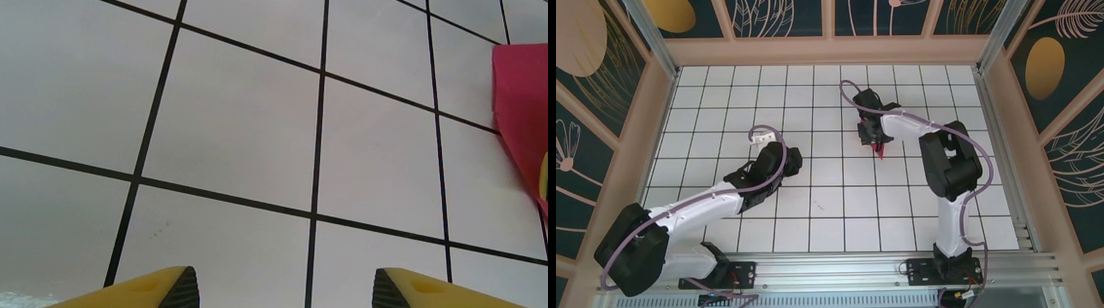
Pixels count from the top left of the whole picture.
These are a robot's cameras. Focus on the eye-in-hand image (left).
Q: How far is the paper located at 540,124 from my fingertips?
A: About 33.5 cm straight-line.
